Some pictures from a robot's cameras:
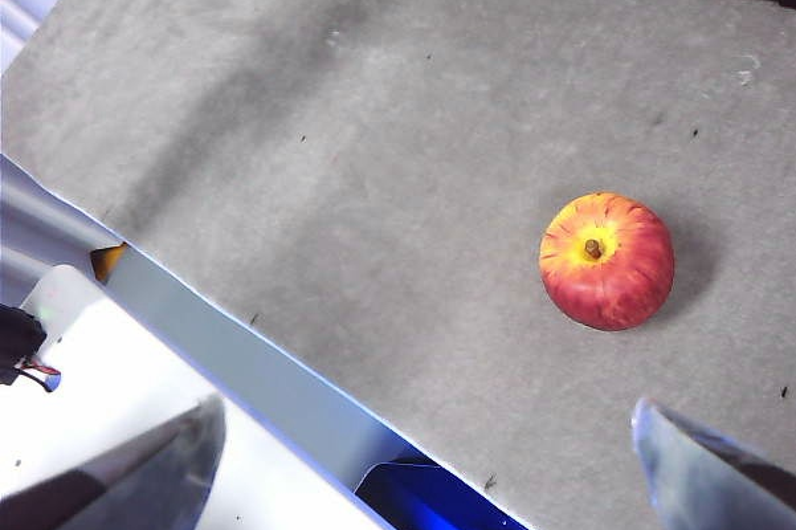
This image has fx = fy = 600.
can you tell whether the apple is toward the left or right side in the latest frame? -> right
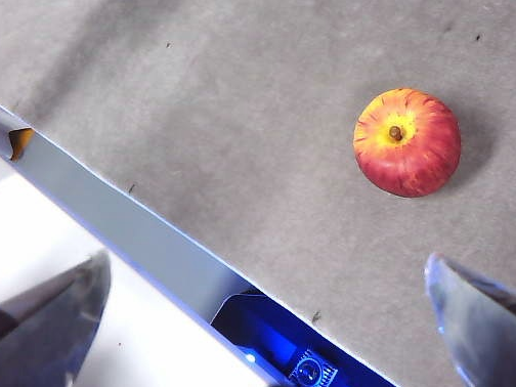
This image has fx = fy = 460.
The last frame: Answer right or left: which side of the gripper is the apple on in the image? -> right
